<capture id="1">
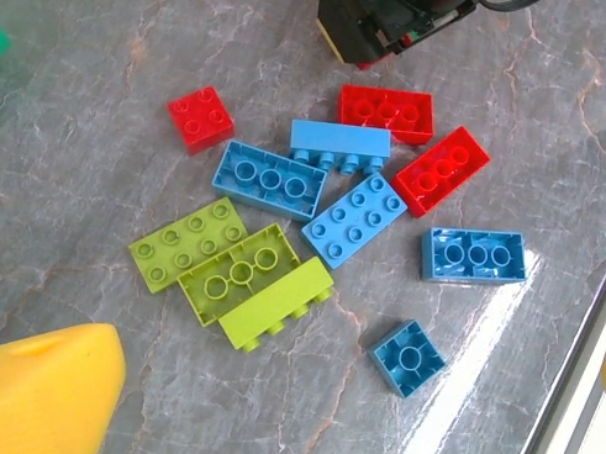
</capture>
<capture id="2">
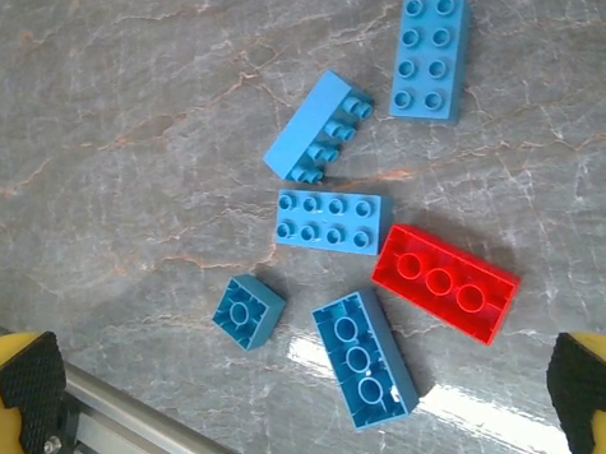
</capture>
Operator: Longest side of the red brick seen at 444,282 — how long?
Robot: Approx. 2.5 in
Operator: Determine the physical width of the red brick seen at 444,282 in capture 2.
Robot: Approx. 1.3 in
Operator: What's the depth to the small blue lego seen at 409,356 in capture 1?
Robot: Approx. 11.2 in
